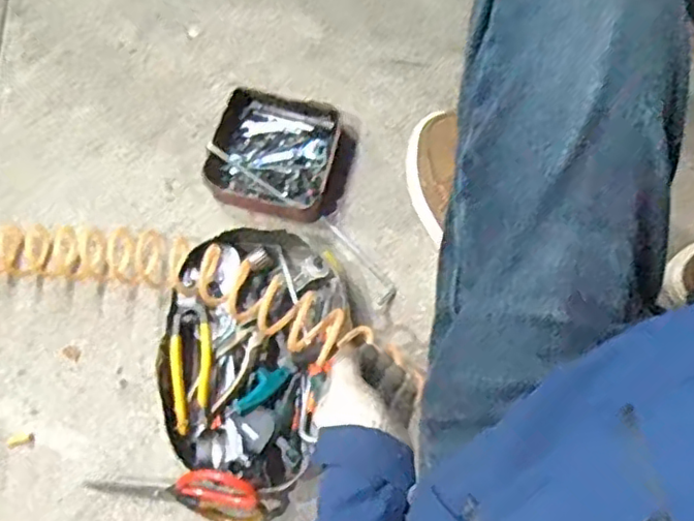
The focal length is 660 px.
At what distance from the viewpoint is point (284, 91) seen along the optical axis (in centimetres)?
89.3

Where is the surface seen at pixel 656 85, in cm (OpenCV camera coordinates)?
(18.7, -10.6, 39.7)

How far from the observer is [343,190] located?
2.921 ft

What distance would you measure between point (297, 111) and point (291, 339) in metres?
0.321

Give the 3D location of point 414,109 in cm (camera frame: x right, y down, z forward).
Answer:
(9.4, -21.1, 91.5)

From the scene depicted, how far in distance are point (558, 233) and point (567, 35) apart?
0.383 ft

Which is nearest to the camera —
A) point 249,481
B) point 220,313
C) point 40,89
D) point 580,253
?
point 580,253

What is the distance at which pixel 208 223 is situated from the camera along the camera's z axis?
88.6cm

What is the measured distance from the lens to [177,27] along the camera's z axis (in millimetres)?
929

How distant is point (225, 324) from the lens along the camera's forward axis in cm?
82.1

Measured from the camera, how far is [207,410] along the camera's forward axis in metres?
0.782

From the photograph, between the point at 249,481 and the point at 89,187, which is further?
the point at 89,187

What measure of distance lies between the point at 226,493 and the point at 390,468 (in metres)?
0.299

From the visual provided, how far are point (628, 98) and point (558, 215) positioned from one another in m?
0.080

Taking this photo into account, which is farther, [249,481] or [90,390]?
[90,390]

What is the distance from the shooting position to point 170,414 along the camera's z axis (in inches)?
30.78

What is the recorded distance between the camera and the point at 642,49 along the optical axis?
39.0 centimetres

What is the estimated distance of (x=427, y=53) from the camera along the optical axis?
93.5 cm

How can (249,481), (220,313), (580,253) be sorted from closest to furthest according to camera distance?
(580,253) → (249,481) → (220,313)

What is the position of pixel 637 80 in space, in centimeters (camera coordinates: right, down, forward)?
(17.2, -10.7, 38.8)

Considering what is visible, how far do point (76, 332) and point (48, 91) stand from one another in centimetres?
34.0

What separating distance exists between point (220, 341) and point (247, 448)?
0.132 m

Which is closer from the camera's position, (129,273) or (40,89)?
(129,273)
